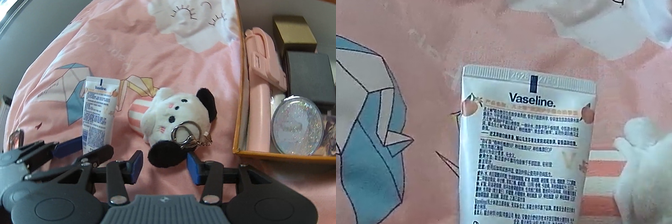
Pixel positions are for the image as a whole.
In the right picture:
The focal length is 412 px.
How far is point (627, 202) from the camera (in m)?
0.19
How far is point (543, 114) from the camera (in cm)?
13.5
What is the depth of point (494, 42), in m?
0.30
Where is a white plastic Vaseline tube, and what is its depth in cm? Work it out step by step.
Position in the image: (521, 208)
Endpoints: (458, 205), (578, 217)
Size in the image = √((578 − 458)² + (217 − 205)²) = 121 px
Real size ≈ 4.2 cm
Depth = focal length × real size ÷ size in the image = 412 × 4.2 ÷ 121 = 14.3 cm
